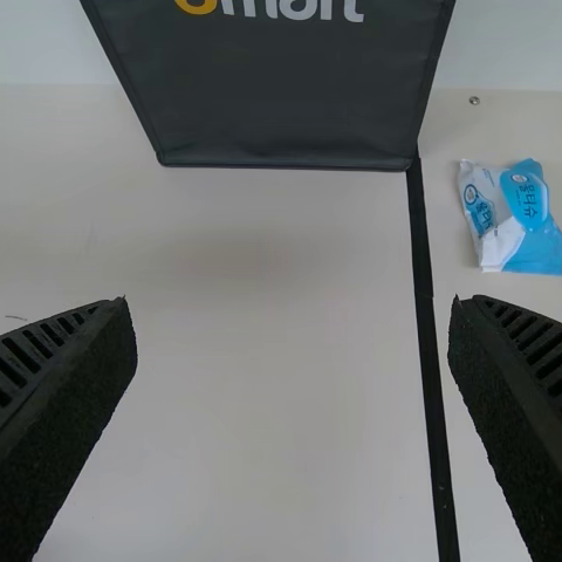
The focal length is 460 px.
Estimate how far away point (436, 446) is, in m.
0.41
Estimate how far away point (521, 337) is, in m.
0.09
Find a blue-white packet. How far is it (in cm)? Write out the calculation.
Position in the image: (518, 239)
Opposite edges: (470, 230), (548, 207)
Span in pixels = √((548 - 470)² + (230 - 207)²) = 81 px
Physical span ≈ 7.9 cm
Distance = focal length · physical span / span in pixels = 460 · 7.9 / 81 = 44.9 cm
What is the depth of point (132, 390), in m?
0.42
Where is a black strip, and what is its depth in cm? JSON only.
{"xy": [445, 518], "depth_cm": 38.4}
